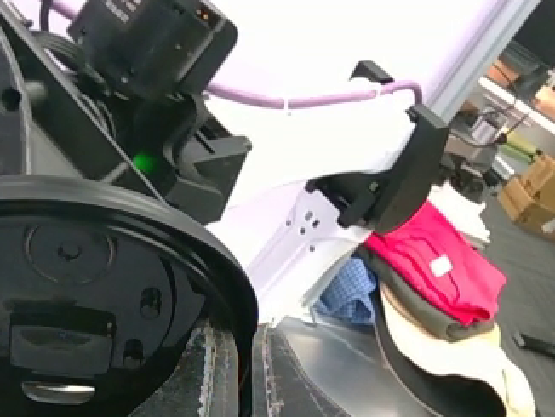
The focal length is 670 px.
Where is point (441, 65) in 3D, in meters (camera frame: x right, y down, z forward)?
(0.212, -0.184, 0.884)

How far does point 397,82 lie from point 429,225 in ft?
2.23

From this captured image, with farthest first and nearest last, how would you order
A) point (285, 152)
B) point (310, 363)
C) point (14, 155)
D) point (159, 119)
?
point (310, 363) → point (285, 152) → point (159, 119) → point (14, 155)

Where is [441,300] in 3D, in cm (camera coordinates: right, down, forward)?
(25.9, 14.6, 105.9)

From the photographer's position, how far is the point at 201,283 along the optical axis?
0.14m

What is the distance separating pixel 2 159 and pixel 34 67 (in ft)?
0.12

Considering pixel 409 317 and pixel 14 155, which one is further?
pixel 409 317

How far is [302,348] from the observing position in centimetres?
97.5

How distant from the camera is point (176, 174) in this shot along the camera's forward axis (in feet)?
1.16

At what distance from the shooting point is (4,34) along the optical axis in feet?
0.72

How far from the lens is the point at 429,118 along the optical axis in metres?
0.51

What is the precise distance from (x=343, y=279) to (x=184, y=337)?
94.5 centimetres

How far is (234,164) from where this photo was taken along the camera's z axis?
1.285 ft

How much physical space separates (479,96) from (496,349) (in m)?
0.40

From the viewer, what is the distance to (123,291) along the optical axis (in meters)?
0.14

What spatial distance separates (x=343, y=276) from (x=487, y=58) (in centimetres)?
39.9

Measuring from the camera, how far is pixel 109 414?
156 mm

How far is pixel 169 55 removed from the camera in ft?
1.01

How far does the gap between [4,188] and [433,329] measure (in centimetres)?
99.3

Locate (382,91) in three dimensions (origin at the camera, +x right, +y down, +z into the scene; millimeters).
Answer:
(80, -89, 520)

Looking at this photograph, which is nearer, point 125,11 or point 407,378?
point 125,11

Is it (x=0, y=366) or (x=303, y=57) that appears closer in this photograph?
(x=0, y=366)

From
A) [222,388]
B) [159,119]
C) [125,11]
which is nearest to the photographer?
[222,388]
